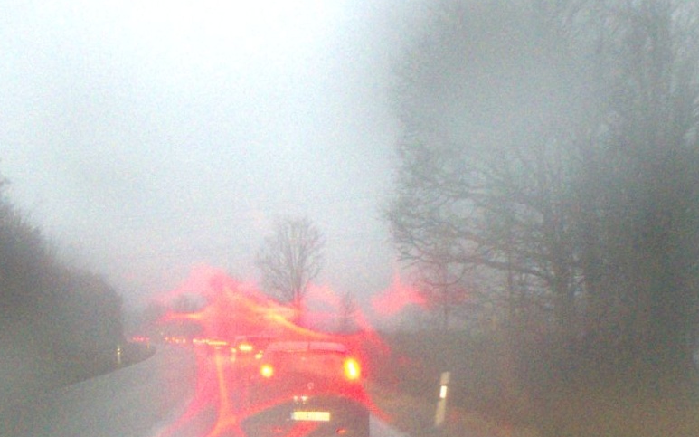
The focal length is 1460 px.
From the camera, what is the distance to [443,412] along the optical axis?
2459 cm

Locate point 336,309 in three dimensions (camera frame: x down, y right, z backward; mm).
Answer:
(1138, -162, -18989)

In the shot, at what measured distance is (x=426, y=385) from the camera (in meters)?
24.6

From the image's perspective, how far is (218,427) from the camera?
18507 millimetres

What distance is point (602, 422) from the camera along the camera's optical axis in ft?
153

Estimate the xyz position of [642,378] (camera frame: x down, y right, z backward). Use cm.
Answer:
(485, 926, -4639)

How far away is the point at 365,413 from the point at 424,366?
5897 millimetres

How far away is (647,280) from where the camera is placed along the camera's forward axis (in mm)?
54670

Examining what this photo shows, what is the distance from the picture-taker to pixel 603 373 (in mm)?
45782

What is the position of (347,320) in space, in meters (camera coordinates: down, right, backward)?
(1.26, -0.02, -18.90)

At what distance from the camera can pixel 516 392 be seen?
47431 mm

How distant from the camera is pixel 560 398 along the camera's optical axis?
47518 millimetres

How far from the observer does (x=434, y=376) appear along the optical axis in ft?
80.8
